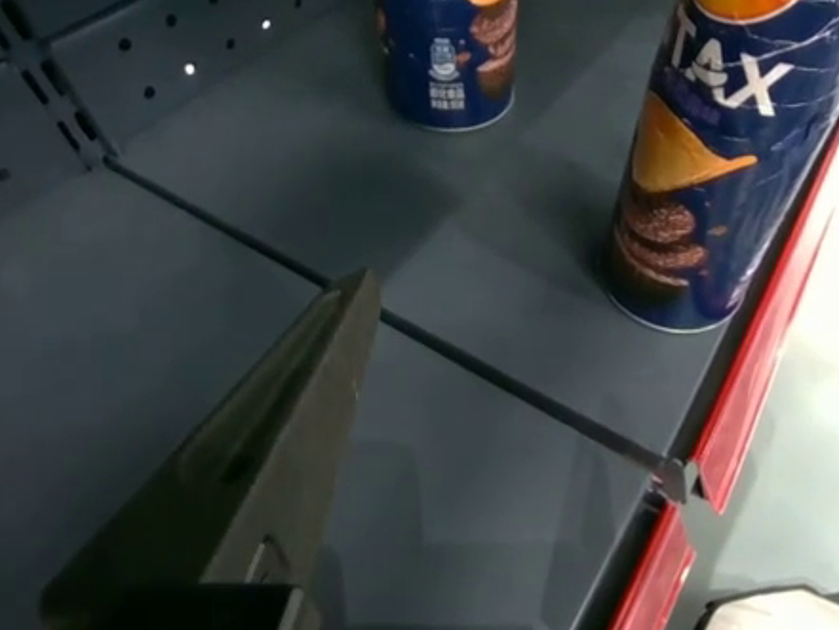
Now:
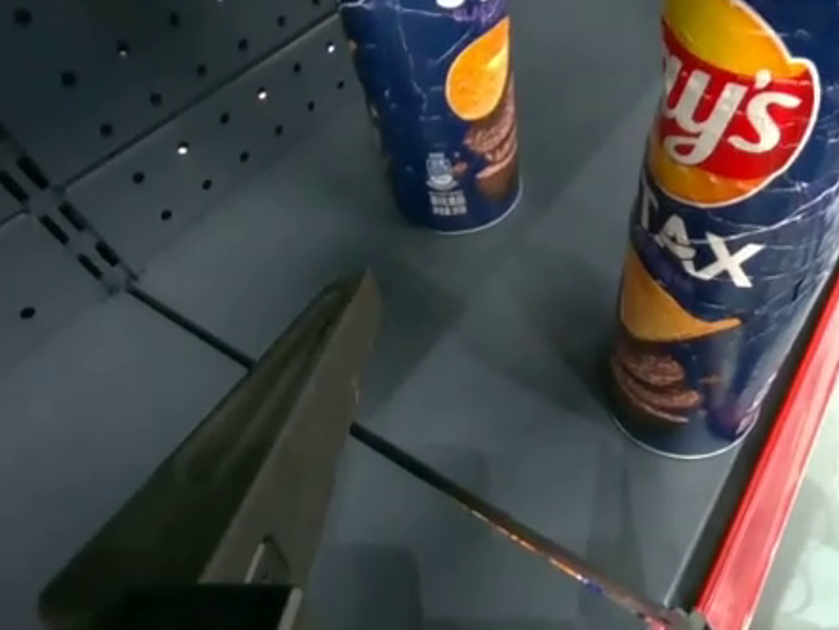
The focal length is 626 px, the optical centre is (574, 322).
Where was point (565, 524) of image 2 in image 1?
[570, 385]
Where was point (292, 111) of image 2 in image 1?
[279, 5]
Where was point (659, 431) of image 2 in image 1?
[658, 300]
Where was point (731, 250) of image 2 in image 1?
[762, 71]
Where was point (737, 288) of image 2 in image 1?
[761, 117]
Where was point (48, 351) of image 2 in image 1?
[22, 218]
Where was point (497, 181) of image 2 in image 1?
[495, 79]
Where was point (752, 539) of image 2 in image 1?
[740, 408]
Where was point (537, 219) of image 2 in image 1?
[531, 124]
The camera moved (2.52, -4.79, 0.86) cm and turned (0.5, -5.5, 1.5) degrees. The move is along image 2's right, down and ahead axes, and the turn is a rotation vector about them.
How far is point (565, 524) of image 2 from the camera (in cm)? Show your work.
In image 1: (570, 385)
Lens distortion: small
With the camera's turn undone = (570, 385) rotated by (-0.5, 5.5, -1.5) degrees = (632, 390)
Disparity in y = 390 - 524 = -134 px
Pixels from centre = 390 - 322 = 68 px
Depth = (focal length · move down - pixels from centre · move ahead) / disparity = (626 · (-4.79) - 68 · 0.86) / (-134) = (-2998.54 - 58.48) / (-134) = -3057.02 / (-134) = 22.8 cm
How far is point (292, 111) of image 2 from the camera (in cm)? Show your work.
In image 1: (279, 5)
Lens distortion: small
With the camera's turn undone = (279, 5) rotated by (-0.5, 5.5, -1.5) degrees = (343, 31)
Disparity in y = 31 - 111 = -80 px
Pixels from centre = 31 - 322 = -291 px
Depth = (focal length · move down - pixels from centre · move ahead) / disparity = (626 · (-4.79) - (-291) · 0.86) / (-80) = (-2998.54 - (-250.26)) / (-80) = -2748.28 / (-80) = 34.4 cm
